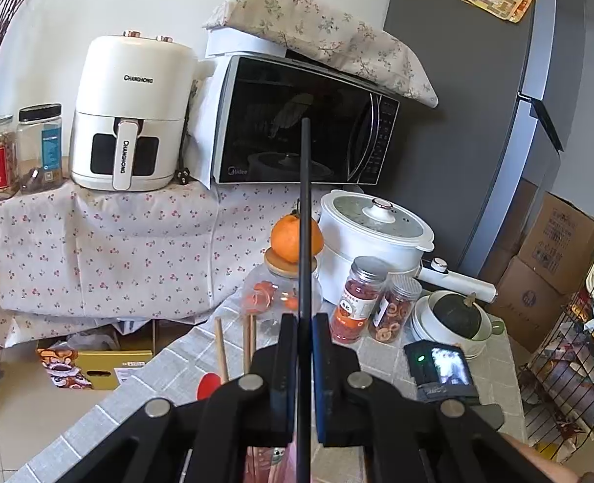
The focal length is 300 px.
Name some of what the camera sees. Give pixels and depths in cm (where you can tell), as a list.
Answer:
- microwave (297, 120)
- black chopstick (303, 311): 12.2 cm
- pink basket (268, 477): 21.3 cm
- air fryer (130, 110): 42.4 cm

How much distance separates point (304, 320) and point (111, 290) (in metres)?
0.56

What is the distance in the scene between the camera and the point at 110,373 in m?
0.50

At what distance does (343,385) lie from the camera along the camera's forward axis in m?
0.07

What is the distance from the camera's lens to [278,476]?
218 mm

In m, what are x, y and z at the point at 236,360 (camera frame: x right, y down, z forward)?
(-0.090, 0.175, 0.415)

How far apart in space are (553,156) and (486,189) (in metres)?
0.60

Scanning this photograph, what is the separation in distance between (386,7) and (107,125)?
1023 mm

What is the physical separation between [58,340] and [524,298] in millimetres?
1508

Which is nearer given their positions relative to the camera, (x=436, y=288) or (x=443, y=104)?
(x=436, y=288)

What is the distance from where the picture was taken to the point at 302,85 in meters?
0.53

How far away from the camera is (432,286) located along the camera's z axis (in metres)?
0.69

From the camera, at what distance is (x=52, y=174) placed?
408 millimetres

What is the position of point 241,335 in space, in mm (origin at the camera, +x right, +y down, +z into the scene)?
(-90, 151, 463)

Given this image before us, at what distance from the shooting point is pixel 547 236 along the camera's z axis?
859mm

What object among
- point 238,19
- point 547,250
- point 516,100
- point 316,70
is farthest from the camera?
point 547,250

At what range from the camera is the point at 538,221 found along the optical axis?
35.38 inches

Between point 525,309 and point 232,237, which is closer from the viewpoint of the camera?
point 232,237
